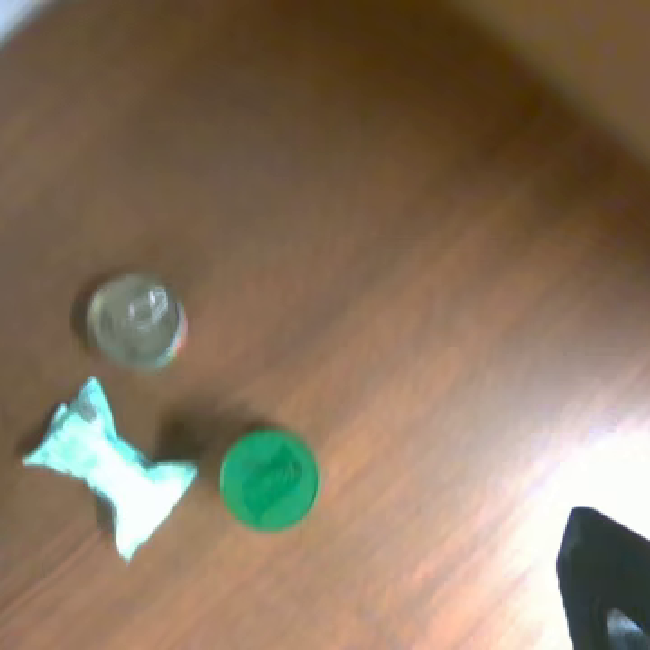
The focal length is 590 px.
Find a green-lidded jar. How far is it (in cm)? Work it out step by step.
Location: (268, 477)
Edges: (269, 428), (269, 531)
Size in pixels = 531 - 428 = 103 px
True size ≈ 6.7 cm
Depth = focal length × true size / size in pixels = 590 × 6.7 / 103 = 38.4 cm
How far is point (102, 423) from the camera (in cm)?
45.9
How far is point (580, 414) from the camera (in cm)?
45.5
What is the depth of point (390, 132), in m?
0.510
